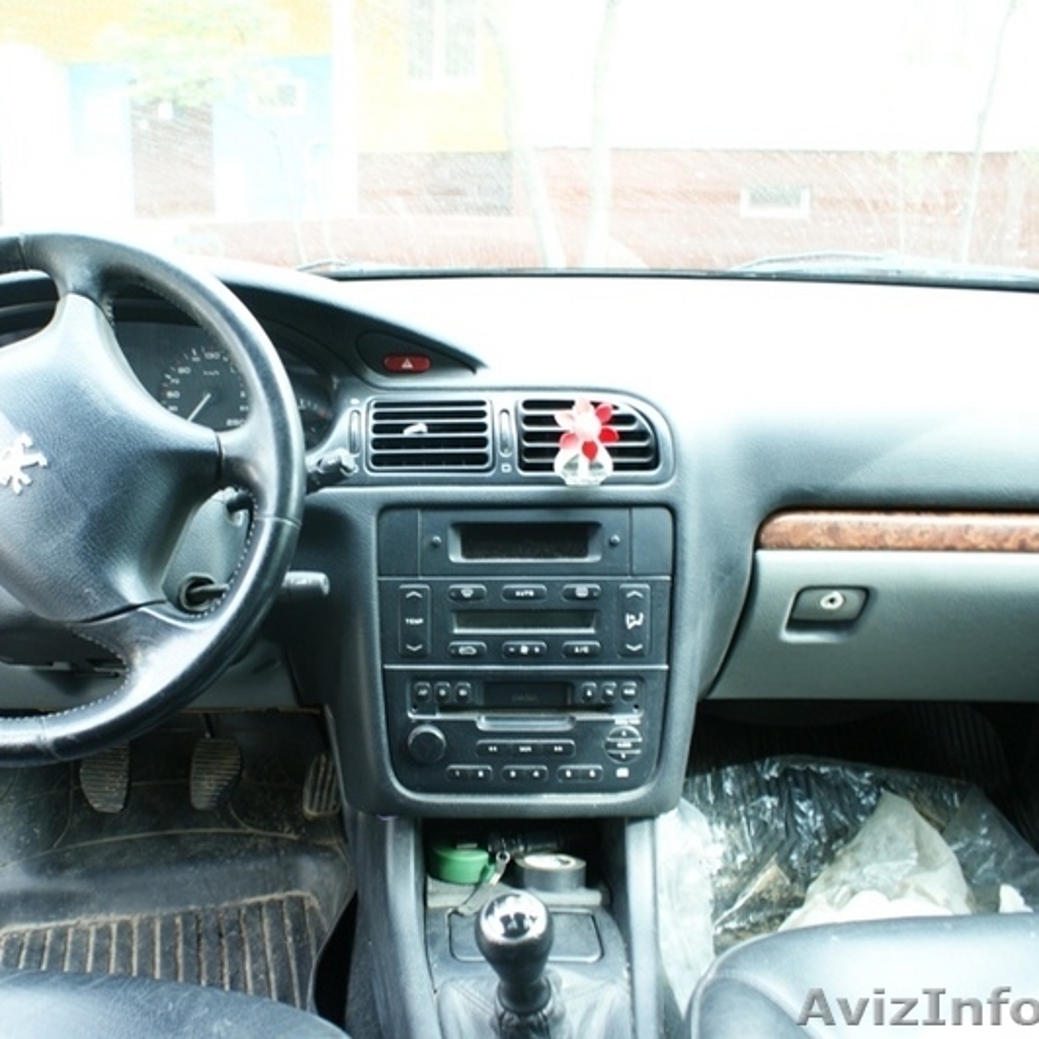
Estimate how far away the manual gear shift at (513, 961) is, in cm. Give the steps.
Opposite edges: (513, 891), (513, 1038)
Physical size ≈ 9.1 cm
Apparent size = 1038 - 891 = 147 px
Focal length ≈ 1170 px
Distance from the camera = focal length × physical size / apparent size = 1170 × 9.1 / 147 = 72.4 cm
